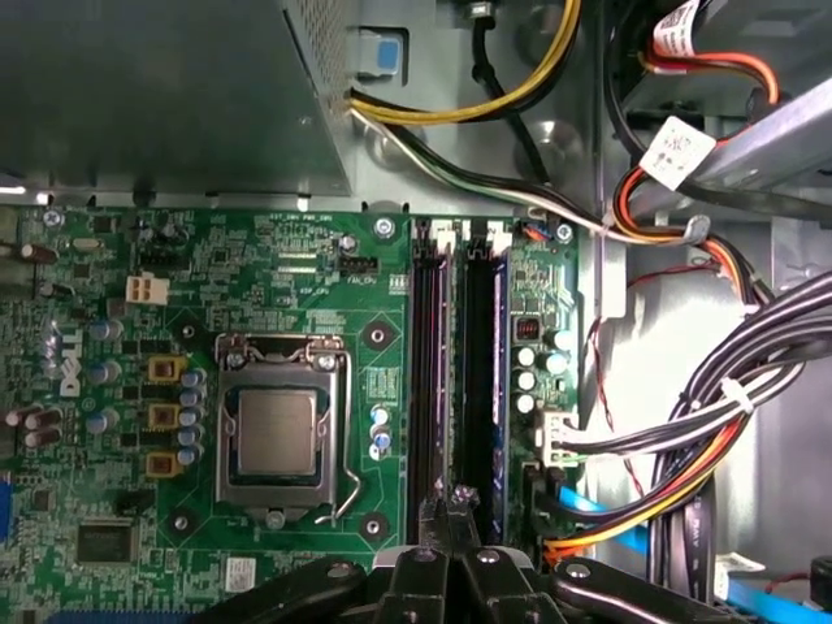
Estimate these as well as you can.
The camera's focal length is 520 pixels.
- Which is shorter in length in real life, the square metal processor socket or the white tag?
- the white tag
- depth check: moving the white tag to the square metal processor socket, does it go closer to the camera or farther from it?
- farther
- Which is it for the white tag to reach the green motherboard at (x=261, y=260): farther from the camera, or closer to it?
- farther
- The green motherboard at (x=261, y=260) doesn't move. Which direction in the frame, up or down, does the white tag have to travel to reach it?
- down
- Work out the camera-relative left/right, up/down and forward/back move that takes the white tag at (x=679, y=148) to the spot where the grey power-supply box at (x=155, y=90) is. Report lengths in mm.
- left 134 mm, up 11 mm, back 10 mm
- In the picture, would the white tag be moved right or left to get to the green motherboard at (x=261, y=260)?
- left
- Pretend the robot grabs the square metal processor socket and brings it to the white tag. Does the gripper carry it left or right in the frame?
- right
